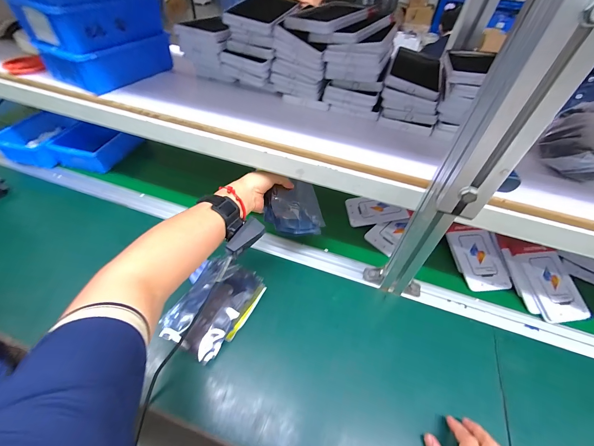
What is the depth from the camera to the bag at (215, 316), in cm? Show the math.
Edge pixels: (245, 268), (182, 346)
True span parallel to the image plane ≈ 17.1 cm
Span in the image = √((245 - 182)² + (346 - 268)²) = 100 px
Focal length ≈ 270 px
Depth = focal length · true span / span in the image = 270 · 17.1 / 100 = 46.2 cm
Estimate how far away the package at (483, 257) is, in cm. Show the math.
Edge pixels: (459, 224), (489, 291)
True span parallel to the image plane ≈ 15.3 cm
Span in the image = √((489 - 459)² + (291 - 224)²) = 73 px
Depth = focal length · true span / span in the image = 270 · 15.3 / 73 = 56.6 cm
